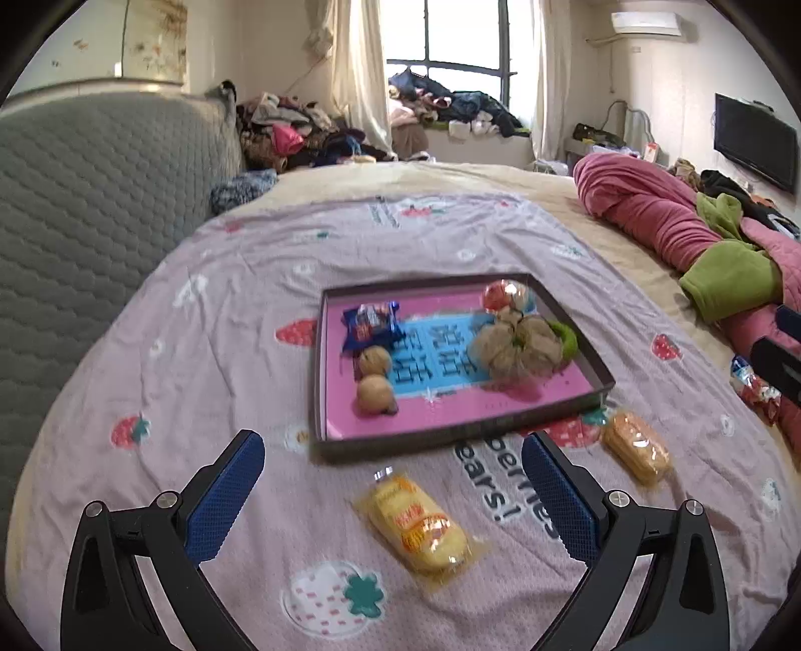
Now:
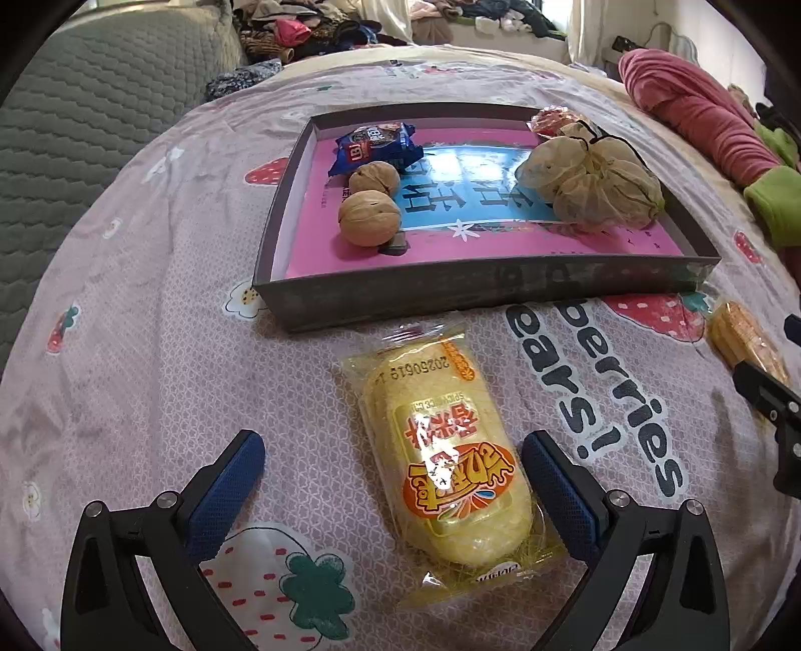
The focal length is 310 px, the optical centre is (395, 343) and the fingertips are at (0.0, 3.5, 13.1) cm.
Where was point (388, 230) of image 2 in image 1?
[387, 403]
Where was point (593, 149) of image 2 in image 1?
[521, 325]
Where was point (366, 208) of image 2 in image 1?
[374, 391]
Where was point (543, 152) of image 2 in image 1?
[484, 335]
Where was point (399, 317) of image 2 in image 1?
[394, 454]
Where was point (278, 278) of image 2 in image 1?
[325, 433]
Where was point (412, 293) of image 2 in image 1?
[402, 443]
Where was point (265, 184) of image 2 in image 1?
[293, 344]
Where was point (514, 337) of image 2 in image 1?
[459, 462]
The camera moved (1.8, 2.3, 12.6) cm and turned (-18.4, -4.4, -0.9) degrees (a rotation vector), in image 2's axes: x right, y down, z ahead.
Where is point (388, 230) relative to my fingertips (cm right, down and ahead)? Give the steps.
In image 1: (387, 403)
Lens distortion: too large to triangulate
Depth by eye ≈ 15.6 cm
Right of the camera ≈ -0.4 cm
Down from the camera ≈ -6.0 cm
From the fingertips = (right, down, depth) − fingertips = (-0.4, -6.0, 15.6) − (0.0, 3.5, 13.1) = (-0.4, -9.5, 2.5) cm
Would the fingertips close on that exact spot? no
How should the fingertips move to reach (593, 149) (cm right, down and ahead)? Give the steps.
In image 1: (521, 325)
Lens distortion: too large to triangulate
Depth by eye ≈ 14.2 cm
Right of the camera ≈ 13.0 cm
Down from the camera ≈ -12.7 cm
From the fingertips = (right, down, depth) − fingertips = (13.0, -12.7, 14.2) − (0.0, 3.5, 13.1) = (13.0, -16.2, 1.1) cm
Would the fingertips close on that exact spot? no
